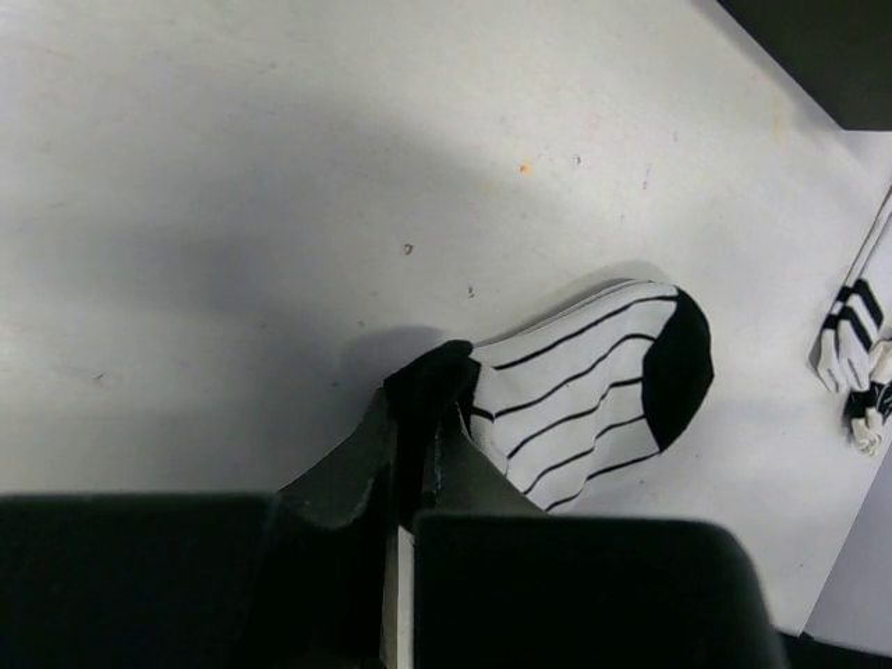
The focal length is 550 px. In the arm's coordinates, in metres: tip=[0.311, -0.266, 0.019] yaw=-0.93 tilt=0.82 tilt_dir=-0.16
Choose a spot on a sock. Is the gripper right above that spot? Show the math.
Sock: at (583, 396)
Where the gripper would land: (402, 390)
Offset right in the image ≈ 0.073 m
Offset up in the image ≈ -0.021 m
Image right, in the arm's axes = (cos(yaw), sin(yaw)) = (cos(-0.93), sin(-0.93)) = (0.598, -0.802)
Image up, in the arm's axes = (-sin(yaw), cos(yaw)) = (0.802, 0.598)
Move = offset right × image right + offset up × image up = 0.073 × (0.598, -0.802) + (-0.021) × (0.802, 0.598) = (0.027, -0.071) m
Goal = tip + move = (0.311, -0.266) + (0.027, -0.071) = (0.338, -0.337) m
Distance to move = √(0.027² + (-0.071)²) = 0.076 m
Lined up (within 0.02 m)? 0.076 ≥ 0.02, so no
